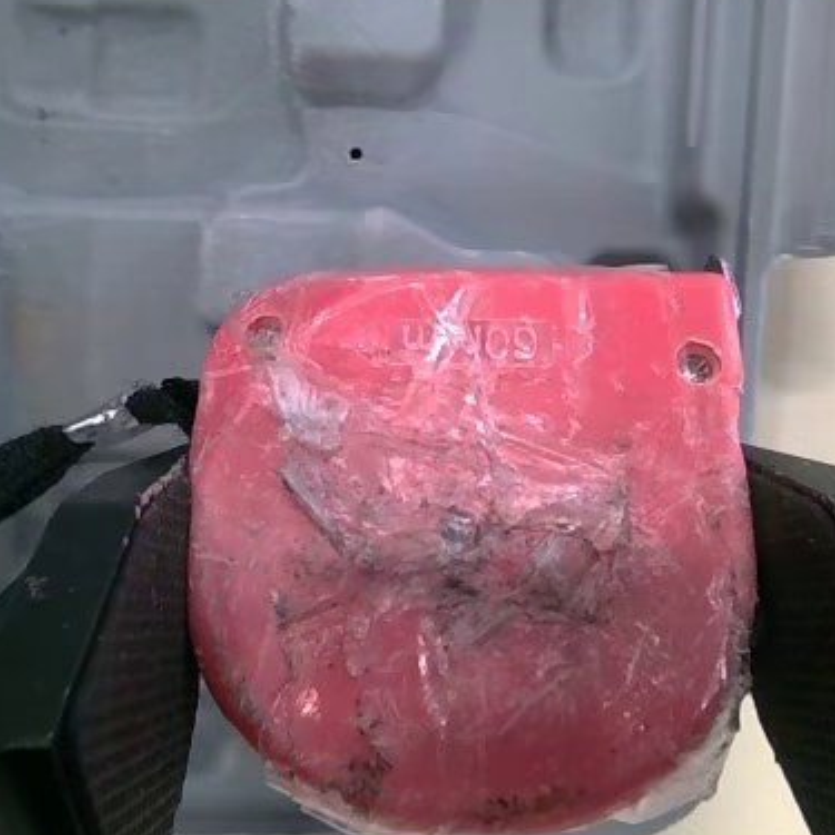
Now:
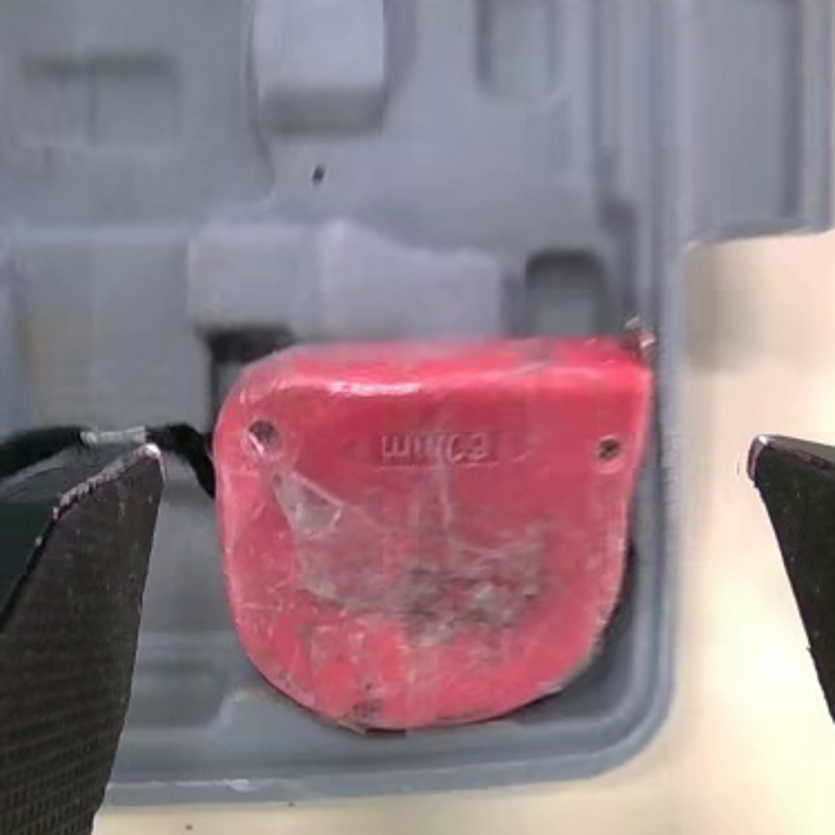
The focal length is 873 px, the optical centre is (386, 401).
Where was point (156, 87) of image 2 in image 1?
[172, 42]
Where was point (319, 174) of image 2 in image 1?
[357, 153]
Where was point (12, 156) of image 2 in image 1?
[1, 116]
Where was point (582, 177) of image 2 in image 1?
[658, 168]
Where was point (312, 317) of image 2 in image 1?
hidden
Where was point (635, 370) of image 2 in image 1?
moved
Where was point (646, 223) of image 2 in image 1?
[733, 228]
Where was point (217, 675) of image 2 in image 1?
hidden
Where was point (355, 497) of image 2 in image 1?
moved
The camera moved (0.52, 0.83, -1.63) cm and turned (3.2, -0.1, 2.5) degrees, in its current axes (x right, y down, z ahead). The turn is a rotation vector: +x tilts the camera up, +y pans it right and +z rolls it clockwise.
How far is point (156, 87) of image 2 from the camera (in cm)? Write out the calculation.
Same point in image 1: (172, 42)
Lens distortion: small
With the camera's turn undone = (172, 42) rotated by (-3.2, 0.1, -2.5) degrees = (164, 107)
Parallax in y = 107 - 87 = 20 px
Pixels from centre = 107 - 401 = -294 px
Depth = (focal length * move down - pixels from centre * move ahead) / parallax = (873 * 0.83 - (-294) * (-1.63)) / 20 = (724.59 - 479.22) / 20 = 245.37 / 20 = 12.3 cm
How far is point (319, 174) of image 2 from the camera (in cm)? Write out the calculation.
Same point in image 1: (357, 153)
Lens distortion: small
With the camera's turn undone = (357, 153) rotated by (-3.2, 0.1, -2.5) degrees = (349, 206)
Parallax in y = 206 - 174 = 32 px
Pixels from centre = 206 - 401 = -195 px
Depth = (focal length * move down - pixels from centre * move ahead) / parallax = (873 * 0.83 - (-195) * (-1.63)) / 32 = (724.59 - 317.85) / 32 = 406.74 / 32 = 12.7 cm
